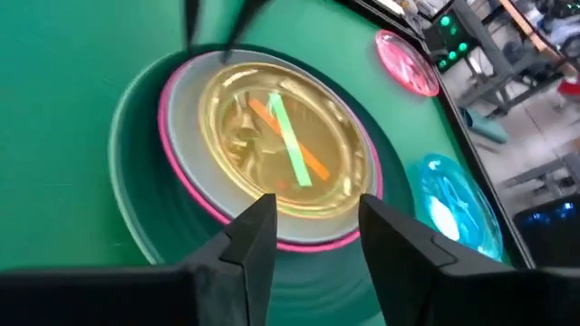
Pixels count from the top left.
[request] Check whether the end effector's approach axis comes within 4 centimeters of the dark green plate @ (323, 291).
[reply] Nope
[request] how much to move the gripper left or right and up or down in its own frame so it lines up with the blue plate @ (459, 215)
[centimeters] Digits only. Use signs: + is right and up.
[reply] [+21.2, -14.2]
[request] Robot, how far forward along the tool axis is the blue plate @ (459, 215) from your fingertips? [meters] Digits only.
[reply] 0.238
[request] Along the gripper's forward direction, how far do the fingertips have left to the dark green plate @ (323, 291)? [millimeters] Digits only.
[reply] 47
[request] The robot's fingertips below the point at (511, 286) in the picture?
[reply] Nope
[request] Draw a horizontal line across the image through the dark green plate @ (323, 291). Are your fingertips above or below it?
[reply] Above
